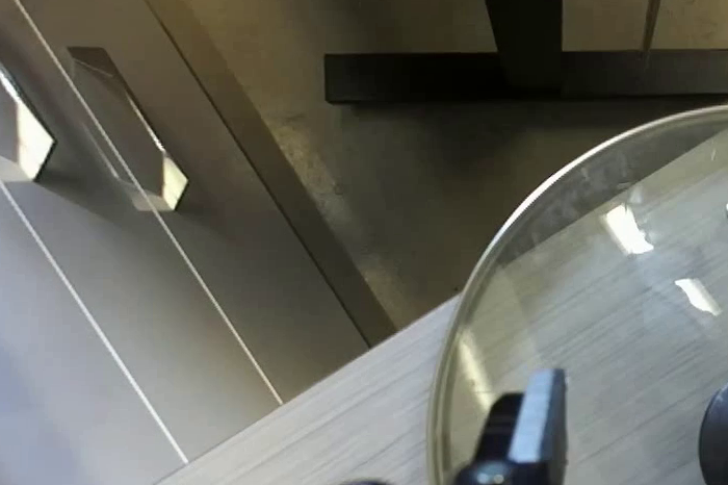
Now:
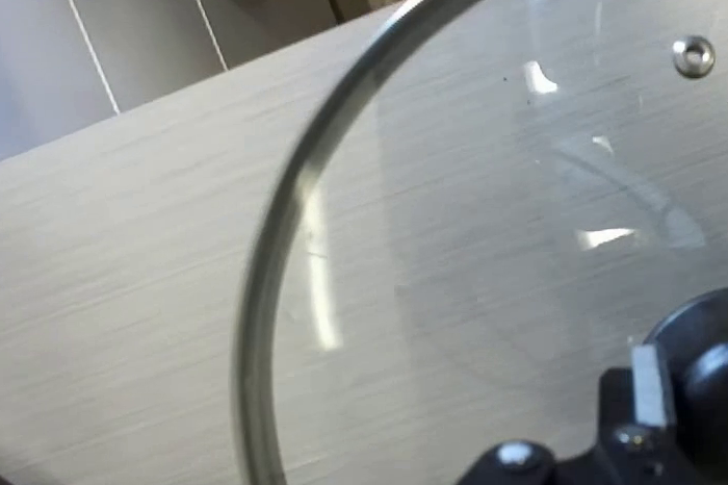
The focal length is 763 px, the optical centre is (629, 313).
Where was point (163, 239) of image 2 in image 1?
out of view
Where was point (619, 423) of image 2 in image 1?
on the gripper
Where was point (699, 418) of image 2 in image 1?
moved
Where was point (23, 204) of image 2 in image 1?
out of view
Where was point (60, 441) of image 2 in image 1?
out of view
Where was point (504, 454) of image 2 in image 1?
on the gripper
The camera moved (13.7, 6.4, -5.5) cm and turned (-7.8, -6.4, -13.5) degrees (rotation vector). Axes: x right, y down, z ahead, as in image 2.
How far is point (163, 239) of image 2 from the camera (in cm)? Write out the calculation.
In image 1: out of view, so can't triangulate
Depth ~ 36.3 cm
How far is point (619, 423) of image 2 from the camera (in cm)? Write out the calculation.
In image 1: it moves with the camera, so can't triangulate
Depth ~ 13.5 cm
